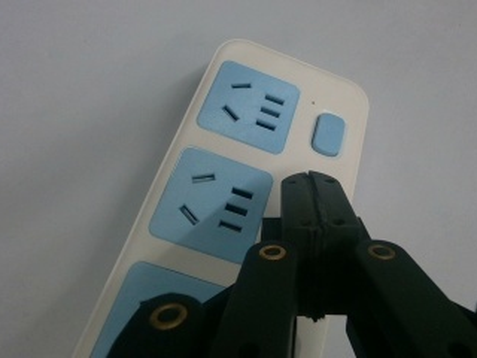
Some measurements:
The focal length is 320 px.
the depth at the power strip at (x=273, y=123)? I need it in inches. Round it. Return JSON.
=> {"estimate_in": 5}
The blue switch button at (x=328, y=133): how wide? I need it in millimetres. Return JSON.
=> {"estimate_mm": 11}
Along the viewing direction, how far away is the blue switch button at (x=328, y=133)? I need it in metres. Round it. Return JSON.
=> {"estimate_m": 0.13}
